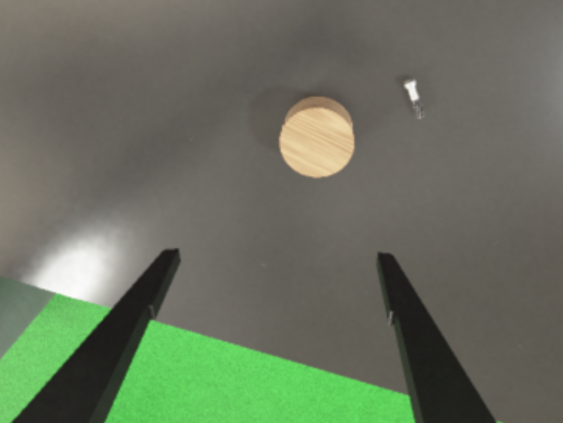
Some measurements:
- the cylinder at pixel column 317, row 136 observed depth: 25 centimeters
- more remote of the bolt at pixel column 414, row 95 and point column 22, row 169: point column 22, row 169
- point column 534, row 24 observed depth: 23 centimeters
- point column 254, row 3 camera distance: 24 centimeters
